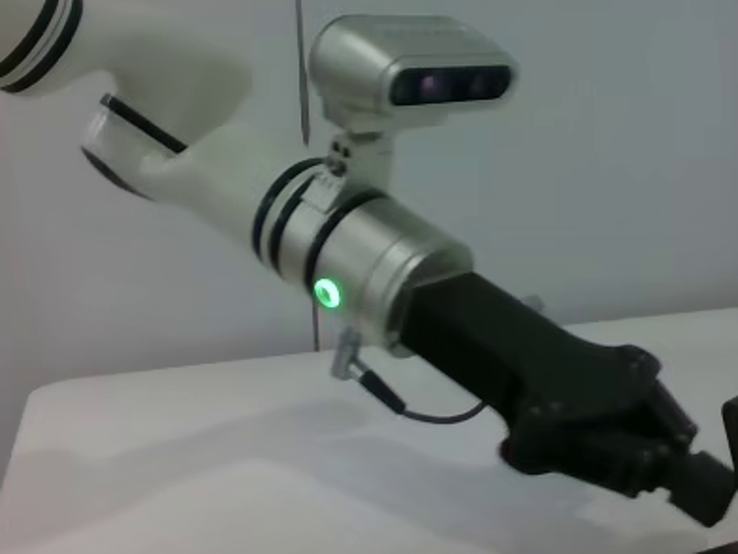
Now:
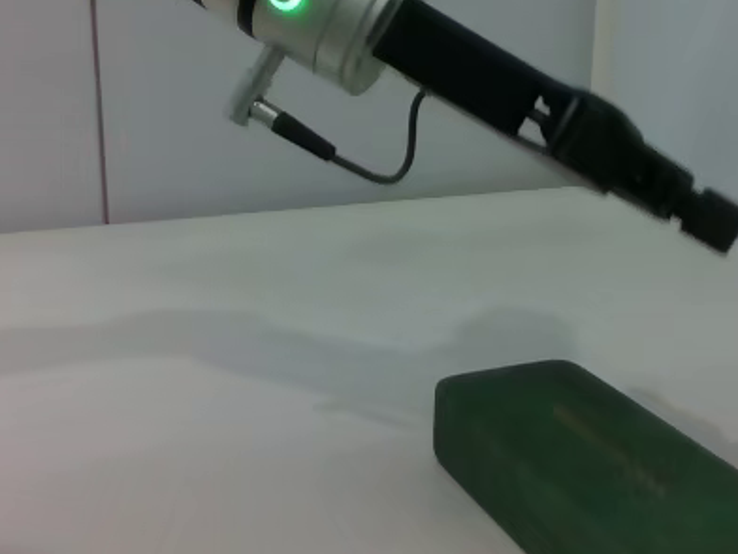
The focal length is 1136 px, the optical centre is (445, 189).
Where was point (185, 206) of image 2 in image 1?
hidden
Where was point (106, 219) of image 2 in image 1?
[316, 346]
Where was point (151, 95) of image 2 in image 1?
hidden
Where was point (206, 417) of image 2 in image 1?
[432, 545]
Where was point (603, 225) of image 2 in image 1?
out of view
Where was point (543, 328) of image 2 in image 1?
out of view
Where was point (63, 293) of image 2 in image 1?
[285, 417]
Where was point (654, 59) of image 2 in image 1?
out of view
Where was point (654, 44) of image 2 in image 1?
out of view
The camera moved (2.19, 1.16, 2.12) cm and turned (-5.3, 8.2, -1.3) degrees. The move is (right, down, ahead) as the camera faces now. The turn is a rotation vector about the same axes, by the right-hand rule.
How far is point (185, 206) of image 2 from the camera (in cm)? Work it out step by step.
Match in image 1: hidden, so can't triangulate
Estimated depth ≈ 85.3 cm
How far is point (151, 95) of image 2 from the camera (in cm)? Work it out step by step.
Match in image 1: hidden, so can't triangulate
Estimated depth ≈ 81.8 cm
